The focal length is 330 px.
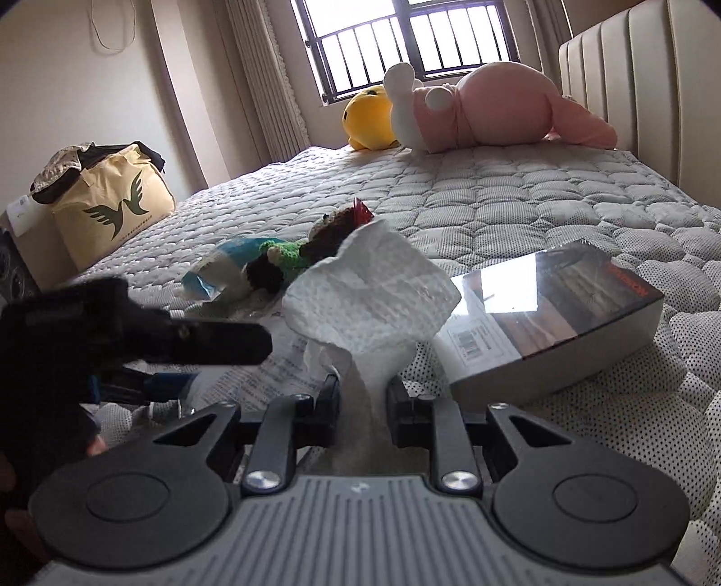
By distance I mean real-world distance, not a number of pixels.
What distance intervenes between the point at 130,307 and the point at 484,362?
0.135 m

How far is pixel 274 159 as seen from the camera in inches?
90.33

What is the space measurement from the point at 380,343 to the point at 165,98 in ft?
7.321

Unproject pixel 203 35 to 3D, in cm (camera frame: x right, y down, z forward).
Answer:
(-112.6, -191.9, 163.6)

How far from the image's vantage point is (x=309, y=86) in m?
2.011

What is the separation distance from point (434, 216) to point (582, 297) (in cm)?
26.1

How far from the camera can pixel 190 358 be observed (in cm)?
11.5

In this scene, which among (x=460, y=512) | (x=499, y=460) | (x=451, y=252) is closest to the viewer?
(x=460, y=512)

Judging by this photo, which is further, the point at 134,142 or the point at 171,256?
the point at 134,142

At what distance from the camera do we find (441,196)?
437mm

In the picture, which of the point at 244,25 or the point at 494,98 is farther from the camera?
the point at 244,25

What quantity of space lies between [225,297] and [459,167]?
0.470 metres

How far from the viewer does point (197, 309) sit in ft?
1.109

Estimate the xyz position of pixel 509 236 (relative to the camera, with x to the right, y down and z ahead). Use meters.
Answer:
(0.142, -0.063, 0.293)

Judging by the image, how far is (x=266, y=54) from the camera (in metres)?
1.833

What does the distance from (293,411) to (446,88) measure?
2.377 feet

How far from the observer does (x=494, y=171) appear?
487 mm

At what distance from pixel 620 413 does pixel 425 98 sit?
68.7cm

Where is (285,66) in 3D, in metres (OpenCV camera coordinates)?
(-0.539, -1.702, 1.945)

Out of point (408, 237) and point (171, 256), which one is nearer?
point (408, 237)

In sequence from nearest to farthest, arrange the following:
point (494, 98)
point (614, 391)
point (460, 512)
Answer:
point (460, 512)
point (614, 391)
point (494, 98)

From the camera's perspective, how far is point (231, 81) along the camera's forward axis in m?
1.971

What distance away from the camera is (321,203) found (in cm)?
56.5
